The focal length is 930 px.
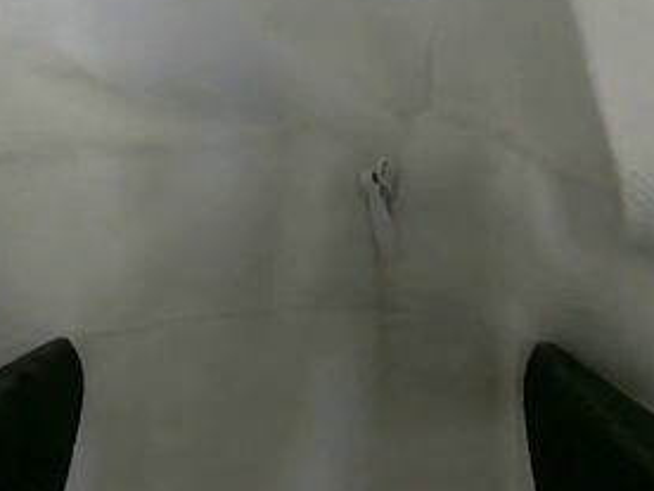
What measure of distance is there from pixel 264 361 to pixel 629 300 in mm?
66

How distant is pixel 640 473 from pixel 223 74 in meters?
0.10

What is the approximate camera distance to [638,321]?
12.7 cm

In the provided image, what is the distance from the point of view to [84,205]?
151 millimetres

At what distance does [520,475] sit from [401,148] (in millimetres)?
61

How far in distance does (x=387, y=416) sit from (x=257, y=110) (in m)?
0.06

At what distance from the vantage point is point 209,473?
0.17 metres

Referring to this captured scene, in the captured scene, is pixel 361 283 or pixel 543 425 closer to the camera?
pixel 543 425

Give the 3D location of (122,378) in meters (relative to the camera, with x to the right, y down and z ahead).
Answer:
(-0.035, 0.023, 0.159)

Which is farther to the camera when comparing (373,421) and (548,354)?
(373,421)

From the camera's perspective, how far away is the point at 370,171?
158 mm

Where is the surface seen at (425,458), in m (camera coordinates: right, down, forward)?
(0.018, 0.039, 0.169)

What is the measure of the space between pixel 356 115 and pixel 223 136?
2.3 cm

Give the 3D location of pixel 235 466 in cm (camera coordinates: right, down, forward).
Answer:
(-1.7, 4.0, 16.9)

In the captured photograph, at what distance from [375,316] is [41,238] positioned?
2.27 inches

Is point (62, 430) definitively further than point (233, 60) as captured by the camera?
No

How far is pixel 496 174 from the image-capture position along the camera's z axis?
0.466 feet

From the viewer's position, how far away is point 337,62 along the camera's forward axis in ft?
0.53

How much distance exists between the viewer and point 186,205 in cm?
15.5

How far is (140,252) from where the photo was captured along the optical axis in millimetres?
154

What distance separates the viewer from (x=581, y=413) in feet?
0.38
